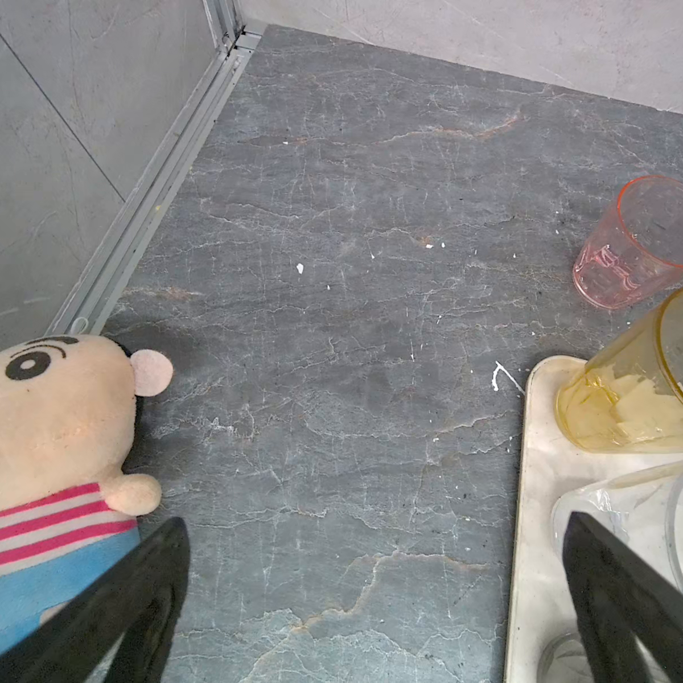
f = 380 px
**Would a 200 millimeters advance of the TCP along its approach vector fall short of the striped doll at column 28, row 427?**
nope

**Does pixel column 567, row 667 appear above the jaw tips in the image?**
nope

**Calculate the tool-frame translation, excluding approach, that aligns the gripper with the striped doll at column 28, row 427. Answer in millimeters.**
left: 200; down: 58

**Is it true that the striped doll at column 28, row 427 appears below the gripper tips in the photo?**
nope

